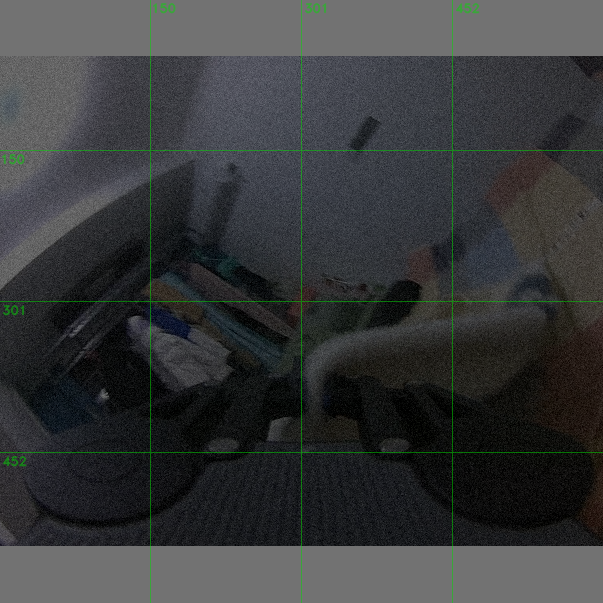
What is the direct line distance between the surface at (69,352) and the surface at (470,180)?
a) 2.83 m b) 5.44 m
a) 2.83 m
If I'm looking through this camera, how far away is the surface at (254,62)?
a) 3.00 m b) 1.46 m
b) 1.46 m
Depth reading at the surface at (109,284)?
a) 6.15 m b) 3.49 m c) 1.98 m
c) 1.98 m
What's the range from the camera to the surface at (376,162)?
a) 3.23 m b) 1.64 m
b) 1.64 m
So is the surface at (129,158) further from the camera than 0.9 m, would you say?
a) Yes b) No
a) Yes
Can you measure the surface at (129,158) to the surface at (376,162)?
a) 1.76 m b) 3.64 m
a) 1.76 m
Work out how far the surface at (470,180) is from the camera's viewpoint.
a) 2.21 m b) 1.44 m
b) 1.44 m
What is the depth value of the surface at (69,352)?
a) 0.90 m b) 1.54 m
b) 1.54 m
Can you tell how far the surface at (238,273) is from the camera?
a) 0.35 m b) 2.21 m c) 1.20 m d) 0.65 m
b) 2.21 m
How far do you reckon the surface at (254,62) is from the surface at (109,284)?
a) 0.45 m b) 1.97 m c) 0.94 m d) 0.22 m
b) 1.97 m
